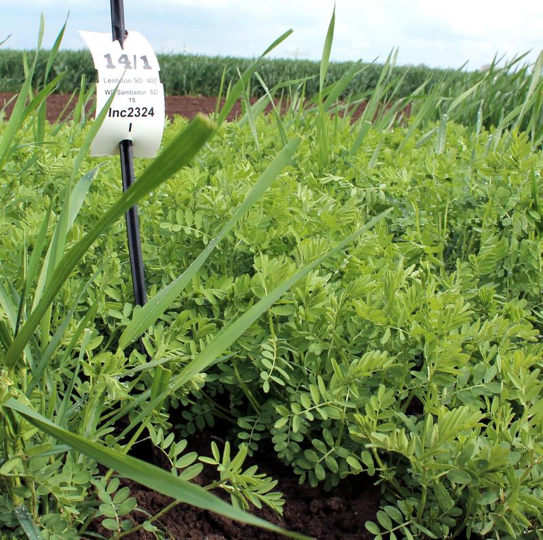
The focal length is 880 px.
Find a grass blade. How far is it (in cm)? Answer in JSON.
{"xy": [110, 216], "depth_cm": 52.9}
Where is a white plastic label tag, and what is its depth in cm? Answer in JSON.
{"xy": [129, 96], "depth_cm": 82.3}
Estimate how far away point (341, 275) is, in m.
0.908
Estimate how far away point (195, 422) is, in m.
0.875
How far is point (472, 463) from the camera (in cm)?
69.3
